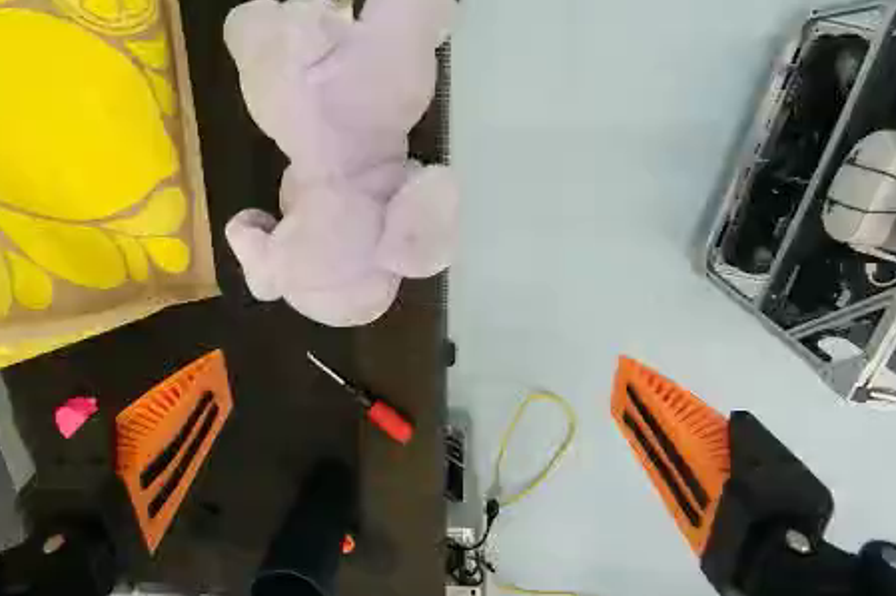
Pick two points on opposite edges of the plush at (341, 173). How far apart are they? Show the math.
Actual size ≈ 24.1 cm
Opposite edges: (341, 0), (341, 325)
Size in pixels = 325 − 0 = 325 px
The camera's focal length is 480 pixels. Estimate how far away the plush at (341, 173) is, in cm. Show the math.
Depth = focal length × actual size / size in pixels = 480 × 24.1 / 325 = 35.6 cm
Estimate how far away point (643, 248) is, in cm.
115.6
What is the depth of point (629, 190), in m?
1.113
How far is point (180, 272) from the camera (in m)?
0.531
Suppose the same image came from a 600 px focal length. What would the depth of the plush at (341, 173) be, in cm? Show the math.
Depth = focal length × actual size / size in pixels = 600 × 24.1 / 325 = 44.5 cm
